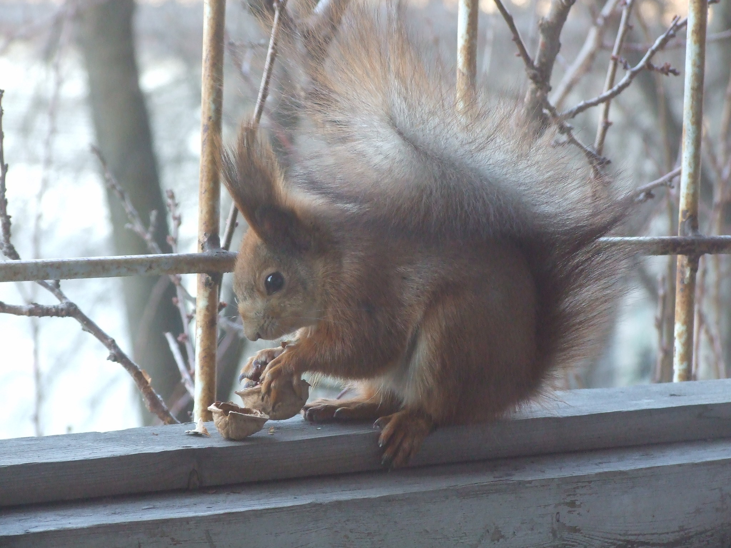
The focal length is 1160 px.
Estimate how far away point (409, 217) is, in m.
0.609
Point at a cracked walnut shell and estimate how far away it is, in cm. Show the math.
Location: (237, 420)
Edges: (208, 410), (263, 425)
Span in pixels = sqrt((263 - 208)**2 + (425 - 410)**2) = 57 px
True span ~ 2.8 cm
Distance = focal length * true span / span in pixels = 1160 * 2.8 / 57 = 57.0 cm
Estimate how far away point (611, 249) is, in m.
0.642
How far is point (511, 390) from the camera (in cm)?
61.0
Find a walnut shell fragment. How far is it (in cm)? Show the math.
Location: (283, 402)
Edges: (243, 402), (308, 397)
Span in pixels = sqrt((308 - 243)**2 + (402 - 397)**2) = 65 px
True span ~ 3.4 cm
Distance = focal length * true span / span in pixels = 1160 * 3.4 / 65 = 60.7 cm
